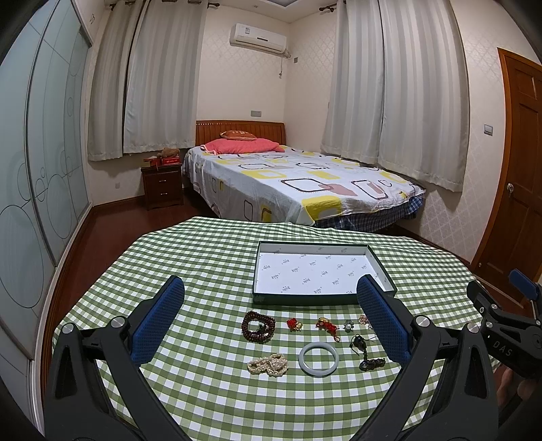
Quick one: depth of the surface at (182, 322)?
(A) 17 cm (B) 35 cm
(B) 35 cm
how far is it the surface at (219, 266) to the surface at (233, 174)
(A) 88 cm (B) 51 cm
(A) 88 cm
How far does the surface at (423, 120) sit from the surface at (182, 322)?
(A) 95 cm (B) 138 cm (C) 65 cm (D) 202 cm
(D) 202 cm
